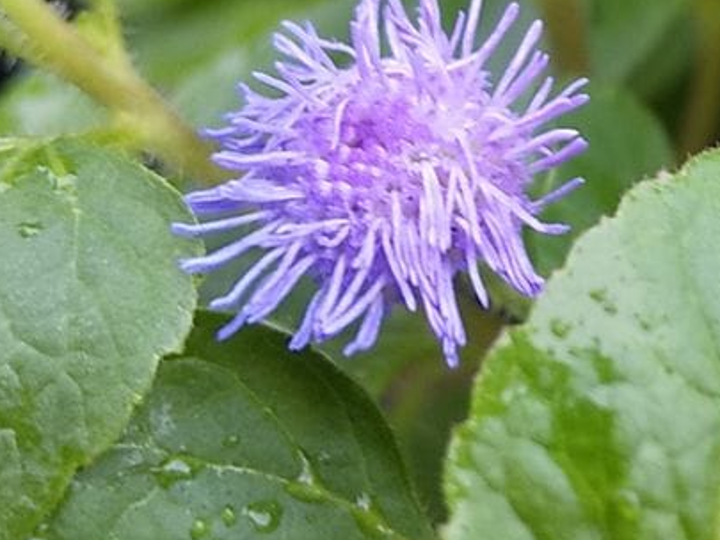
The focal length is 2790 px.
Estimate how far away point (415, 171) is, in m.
0.186
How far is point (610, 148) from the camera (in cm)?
21.2
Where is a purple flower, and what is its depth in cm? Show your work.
Location: (388, 167)
Edge pixels: (212, 304), (544, 61)
Size in the image = sqrt((544 - 212)^2 + (304 - 61)^2) = 411 px
Physical size: about 2.8 cm
Depth = focal length * physical size / size in the image = 2790 * 2.8 / 411 = 19.0 cm
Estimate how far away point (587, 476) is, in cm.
17.7
